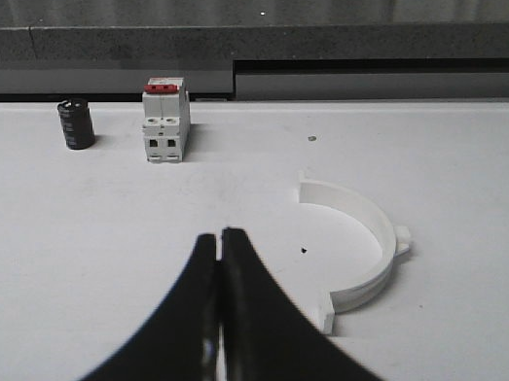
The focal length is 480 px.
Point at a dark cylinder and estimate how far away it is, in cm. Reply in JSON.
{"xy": [73, 110], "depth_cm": 47.5}
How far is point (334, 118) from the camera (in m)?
0.536
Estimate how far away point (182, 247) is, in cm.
36.7
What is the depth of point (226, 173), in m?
0.451
